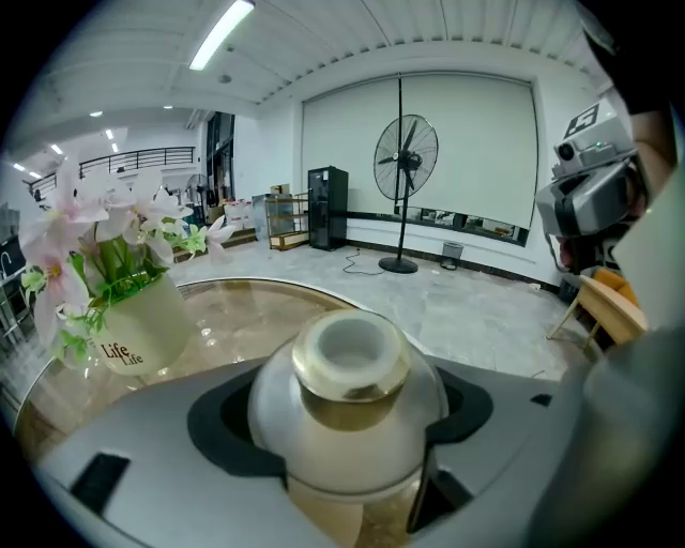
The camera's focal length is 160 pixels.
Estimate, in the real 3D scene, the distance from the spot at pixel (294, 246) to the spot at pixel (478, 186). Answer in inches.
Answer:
about 102.0 in
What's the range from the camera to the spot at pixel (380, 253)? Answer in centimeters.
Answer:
about 215.8 cm
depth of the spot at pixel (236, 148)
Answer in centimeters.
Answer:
about 305.5 cm
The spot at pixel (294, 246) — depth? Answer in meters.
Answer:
about 2.327 m
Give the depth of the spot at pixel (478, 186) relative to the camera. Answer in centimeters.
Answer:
about 148.2 cm
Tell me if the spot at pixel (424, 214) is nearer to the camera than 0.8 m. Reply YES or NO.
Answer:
NO
